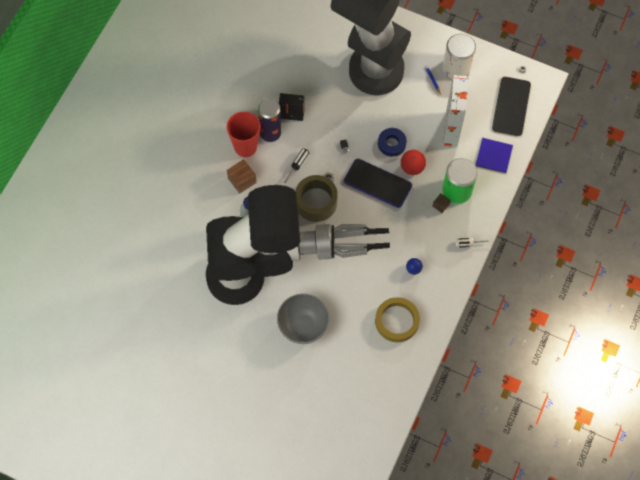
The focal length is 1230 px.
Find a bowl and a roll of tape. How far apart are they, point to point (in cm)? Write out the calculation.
Bowl: at (303, 318), depth ≈ 288.1 cm
Roll of tape: at (392, 149), depth ≈ 303.4 cm
Gap in the image plane ≈ 46.1 cm
Depth gap = 303.4 - 288.1 = 15.3 cm
Distance = sqrt(gap in the image plane^2 + depth gap^2) = sqrt(46.1^2 + 15.3^2) = 48.6 cm
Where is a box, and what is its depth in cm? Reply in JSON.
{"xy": [455, 110], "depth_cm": 288.9}
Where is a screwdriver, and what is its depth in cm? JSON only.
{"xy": [298, 161], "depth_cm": 301.6}
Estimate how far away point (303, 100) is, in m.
3.016
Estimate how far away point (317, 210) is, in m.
2.939
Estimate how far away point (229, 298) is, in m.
2.866
